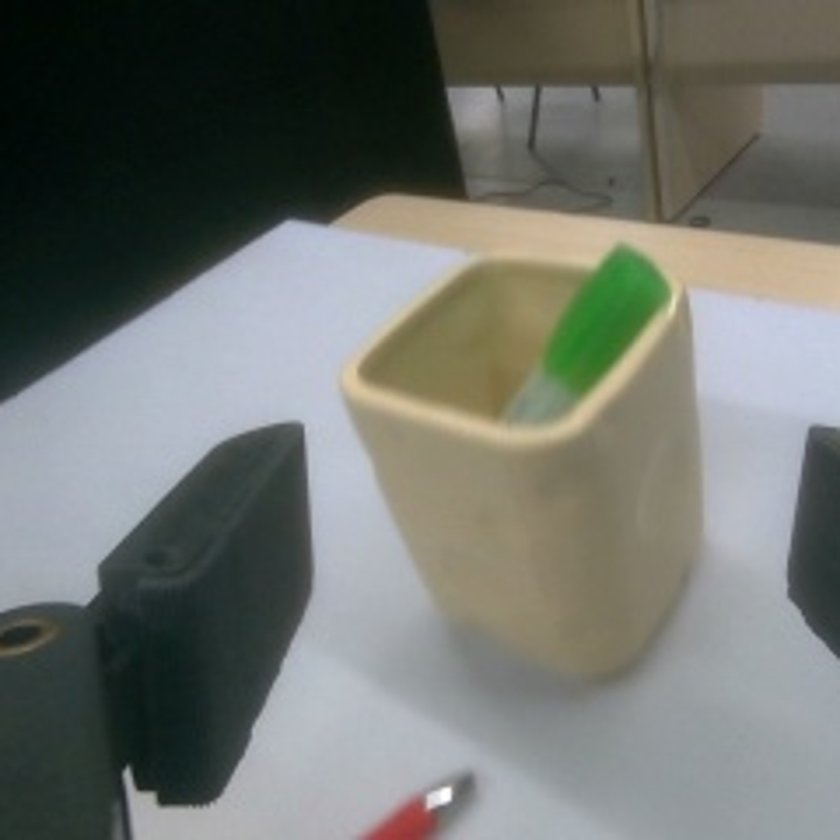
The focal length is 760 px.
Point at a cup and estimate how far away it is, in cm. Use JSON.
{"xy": [537, 481], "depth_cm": 18.6}
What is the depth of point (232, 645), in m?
0.074
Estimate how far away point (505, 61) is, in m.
1.866
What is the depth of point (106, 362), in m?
0.502
